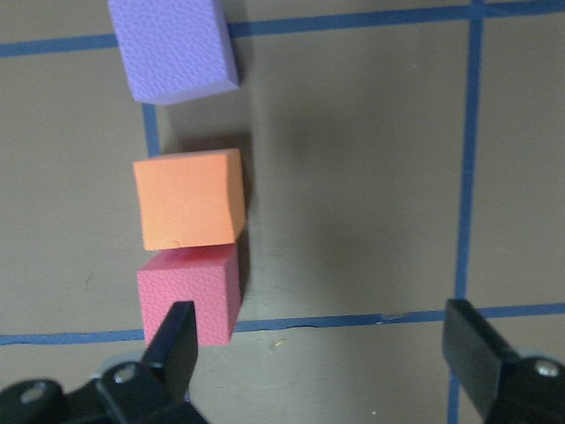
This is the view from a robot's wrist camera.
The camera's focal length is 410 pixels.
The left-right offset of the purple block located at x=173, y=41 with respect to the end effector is 8.0 centimeters to the left.
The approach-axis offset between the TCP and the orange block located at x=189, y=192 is 12.0 centimeters.
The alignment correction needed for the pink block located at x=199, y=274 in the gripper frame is 7.6 centimeters to the left and 3.0 centimeters down.
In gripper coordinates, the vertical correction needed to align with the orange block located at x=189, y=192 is 2.6 centimeters up.
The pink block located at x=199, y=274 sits 14.4 centimeters from the gripper's fingertips.
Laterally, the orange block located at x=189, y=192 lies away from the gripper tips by 8.0 centimeters to the left.
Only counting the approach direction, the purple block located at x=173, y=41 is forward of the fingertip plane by 10.1 centimeters.
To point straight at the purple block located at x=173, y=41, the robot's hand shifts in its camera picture up.
